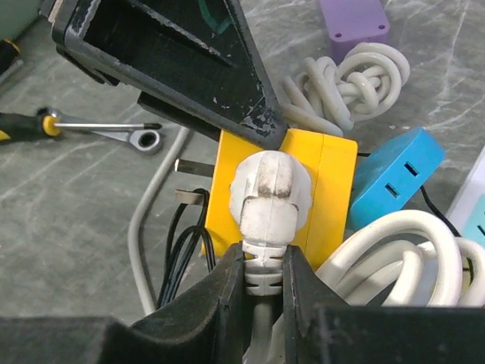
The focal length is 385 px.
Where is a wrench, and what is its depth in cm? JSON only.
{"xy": [124, 135], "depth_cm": 33.4}
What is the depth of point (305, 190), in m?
0.141
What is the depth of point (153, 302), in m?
0.265
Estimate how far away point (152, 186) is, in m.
0.307
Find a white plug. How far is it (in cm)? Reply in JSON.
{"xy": [268, 194], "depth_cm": 13.2}
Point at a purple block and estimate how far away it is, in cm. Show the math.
Pixel: (353, 13)
Edge pixels: (327, 28), (384, 13)
Size in the image = √((384 - 327)² + (28 - 13)²) = 59 px
Real size ≈ 5.3 cm
Depth = focal length × real size / size in the image = 385 × 5.3 / 59 = 34.6 cm
